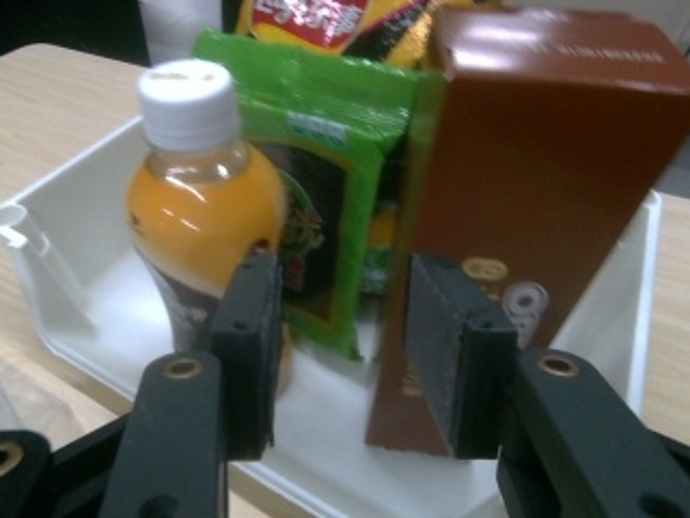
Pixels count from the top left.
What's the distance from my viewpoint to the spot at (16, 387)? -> About 23.7 cm
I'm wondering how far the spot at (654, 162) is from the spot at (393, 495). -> About 17.7 cm
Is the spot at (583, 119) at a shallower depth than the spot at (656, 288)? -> Yes
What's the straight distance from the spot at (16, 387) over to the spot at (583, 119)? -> About 28.2 cm
